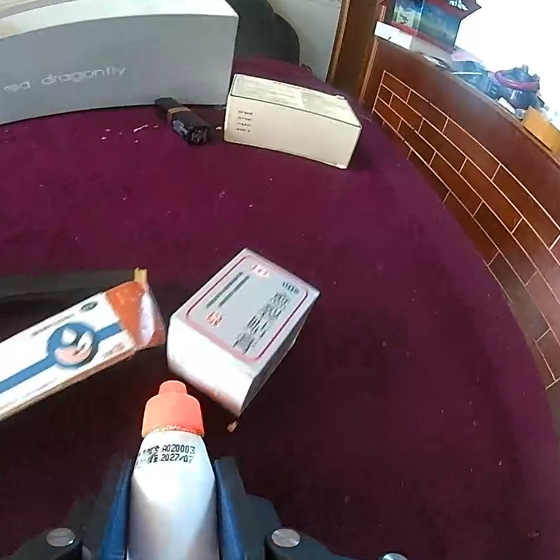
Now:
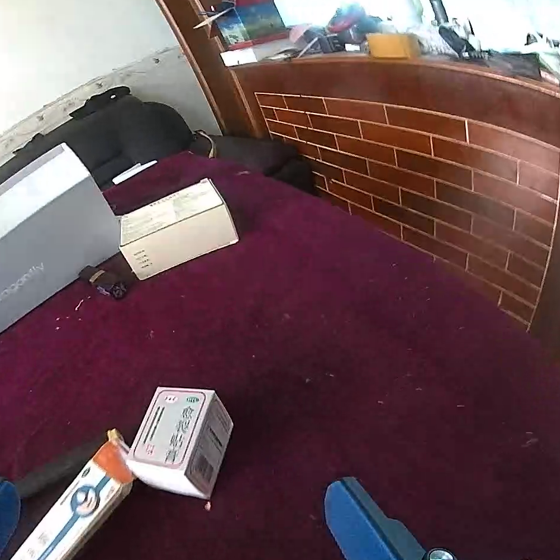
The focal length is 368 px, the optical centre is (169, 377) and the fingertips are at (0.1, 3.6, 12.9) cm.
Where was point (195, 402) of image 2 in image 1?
[293, 292]
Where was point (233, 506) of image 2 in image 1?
[261, 444]
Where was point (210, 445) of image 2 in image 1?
[278, 356]
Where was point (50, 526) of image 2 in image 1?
[5, 360]
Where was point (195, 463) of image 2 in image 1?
[266, 370]
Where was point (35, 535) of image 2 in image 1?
out of view
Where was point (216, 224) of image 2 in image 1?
[337, 139]
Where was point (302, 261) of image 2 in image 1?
[409, 230]
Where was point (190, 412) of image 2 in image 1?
[284, 301]
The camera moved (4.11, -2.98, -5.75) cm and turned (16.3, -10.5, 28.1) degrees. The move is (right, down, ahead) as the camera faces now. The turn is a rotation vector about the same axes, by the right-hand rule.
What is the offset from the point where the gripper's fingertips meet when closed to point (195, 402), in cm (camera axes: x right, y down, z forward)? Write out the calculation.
Same point in image 1: (293, 292)
Lens distortion: small
Without the rotation = (293, 292) rotated by (-16.3, 10.5, -28.1) degrees = (331, 326)
Parallax in x = 331 - 195 = 136 px
Pixels from centre = 331 - 169 = 162 px
Depth = (focal length * move right - pixels from centre * move ahead) / parallax = (368 * 4.11 - 162 * (-5.75)) / 136 = (1512.48 - (-931.5)) / 136 = 2443.98 / 136 = 18.0 cm
Right of the camera = (x - centre x) * depth / focal length = (195 - 169) * 18.0 / 368 = 1.3 cm
Down from the camera = (y - centre y) * depth / focal length = (402 - 377) * 18.0 / 368 = 1.2 cm
From the fingertips = (right, down, depth) - fingertips = (1.3, 1.2, 18.0) - (0.1, 3.6, 12.9) = (1.2, -2.4, 5.1) cm
Between the fingers? no
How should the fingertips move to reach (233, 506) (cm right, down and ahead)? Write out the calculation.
Same point in image 1: (261, 444)
Lens distortion: small
Without the rotation = (261, 444) rotated by (-16.3, 10.5, -28.1) degrees = (398, 486)
Parallax in x = 398 - 233 = 165 px
Pixels from centre = 398 - 169 = 229 px
Depth = (focal length * move right - pixels from centre * move ahead) / parallax = (368 * 4.11 - 229 * (-5.75)) / 165 = (1512.48 - (-1316.75)) / 165 = 2829.23 / 165 = 17.1 cm
Right of the camera ≈ 3.2 cm
Down from the camera ≈ 6.4 cm
From the fingertips = (right, down, depth) - fingertips = (3.2, 6.4, 17.1) - (0.1, 3.6, 12.9) = (3.1, 2.8, 4.2) cm
Between the fingers? no
